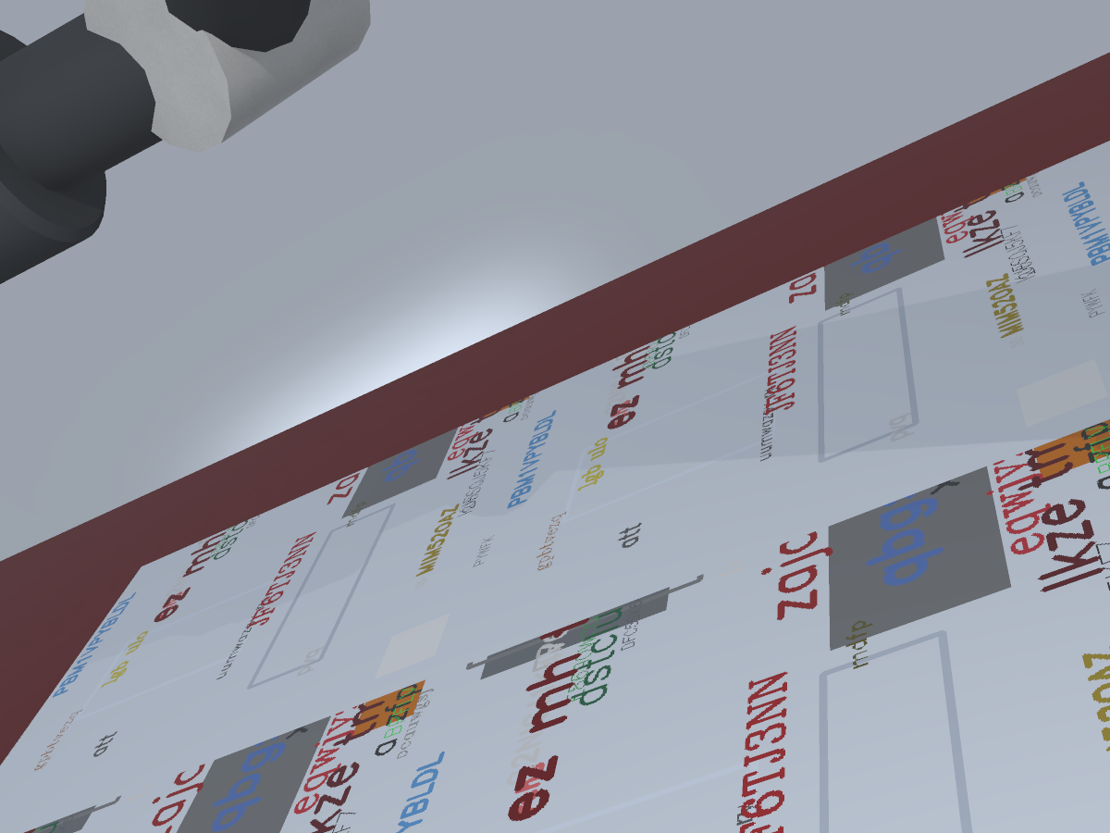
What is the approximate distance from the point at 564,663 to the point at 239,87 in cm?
39.8

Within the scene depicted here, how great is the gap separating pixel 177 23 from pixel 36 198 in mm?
74

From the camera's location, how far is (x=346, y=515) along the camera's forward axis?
1069 millimetres

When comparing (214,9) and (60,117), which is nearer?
(214,9)

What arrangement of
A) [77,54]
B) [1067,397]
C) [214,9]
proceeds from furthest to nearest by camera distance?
[1067,397] > [77,54] > [214,9]

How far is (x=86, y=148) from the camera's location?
438mm

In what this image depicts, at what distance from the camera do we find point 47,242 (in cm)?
44.8

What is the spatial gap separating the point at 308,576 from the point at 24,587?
426.2 cm

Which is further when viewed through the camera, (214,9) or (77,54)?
(77,54)

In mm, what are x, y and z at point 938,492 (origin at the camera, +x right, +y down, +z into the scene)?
(170, 34, 702)

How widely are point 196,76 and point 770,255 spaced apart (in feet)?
12.319

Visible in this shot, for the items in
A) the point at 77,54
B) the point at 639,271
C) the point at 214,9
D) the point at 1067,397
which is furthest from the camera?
the point at 639,271

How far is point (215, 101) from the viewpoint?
41.1 centimetres

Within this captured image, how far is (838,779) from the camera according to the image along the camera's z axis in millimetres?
566

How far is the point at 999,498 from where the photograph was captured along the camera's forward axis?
2.207 ft

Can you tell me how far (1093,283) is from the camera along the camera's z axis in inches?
31.56

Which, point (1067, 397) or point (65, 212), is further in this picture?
point (1067, 397)

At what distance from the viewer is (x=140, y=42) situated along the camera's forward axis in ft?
1.363

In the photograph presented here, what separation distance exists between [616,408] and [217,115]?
0.591 metres

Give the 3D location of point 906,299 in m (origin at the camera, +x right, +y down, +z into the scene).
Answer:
(0.201, -0.067, 0.904)

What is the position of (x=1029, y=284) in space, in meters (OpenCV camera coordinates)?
(0.252, -0.070, 0.839)

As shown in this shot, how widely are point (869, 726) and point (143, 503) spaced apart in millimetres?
4745

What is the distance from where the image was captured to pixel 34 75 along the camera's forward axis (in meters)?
0.431
